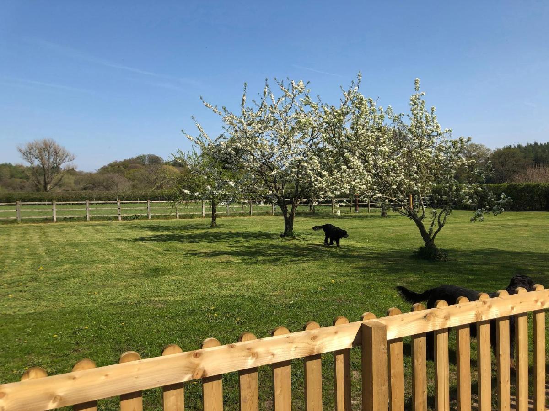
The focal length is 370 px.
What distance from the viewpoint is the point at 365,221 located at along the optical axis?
25984 millimetres

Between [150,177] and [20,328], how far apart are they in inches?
2224

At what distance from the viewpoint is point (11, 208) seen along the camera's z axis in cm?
3922

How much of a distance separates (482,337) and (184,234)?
1762 centimetres

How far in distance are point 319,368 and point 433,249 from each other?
33.1ft

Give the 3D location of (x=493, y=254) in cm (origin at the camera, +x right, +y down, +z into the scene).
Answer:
(701, 156, 1183)

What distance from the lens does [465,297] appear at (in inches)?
104

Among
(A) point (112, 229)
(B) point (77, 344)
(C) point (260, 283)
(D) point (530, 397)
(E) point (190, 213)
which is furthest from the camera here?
(E) point (190, 213)

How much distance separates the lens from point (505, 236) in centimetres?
1644

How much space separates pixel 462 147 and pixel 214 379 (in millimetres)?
11331

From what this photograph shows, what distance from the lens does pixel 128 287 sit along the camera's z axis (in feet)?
26.7

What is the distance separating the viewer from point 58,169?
186ft

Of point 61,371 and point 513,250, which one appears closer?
point 61,371

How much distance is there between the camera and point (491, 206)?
1166 cm

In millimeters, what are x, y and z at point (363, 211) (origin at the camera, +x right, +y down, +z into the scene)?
(8991, 578, 37344)

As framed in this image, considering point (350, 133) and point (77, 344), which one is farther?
point (350, 133)

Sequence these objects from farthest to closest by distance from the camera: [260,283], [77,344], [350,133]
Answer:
[350,133], [260,283], [77,344]

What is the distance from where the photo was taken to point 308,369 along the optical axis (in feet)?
6.83

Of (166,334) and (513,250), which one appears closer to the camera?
(166,334)

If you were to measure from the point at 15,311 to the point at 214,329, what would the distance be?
3797 mm

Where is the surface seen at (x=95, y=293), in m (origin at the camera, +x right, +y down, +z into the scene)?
(-3.69, 1.83, 7.62)

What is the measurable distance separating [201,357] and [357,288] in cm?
631

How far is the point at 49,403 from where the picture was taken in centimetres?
150
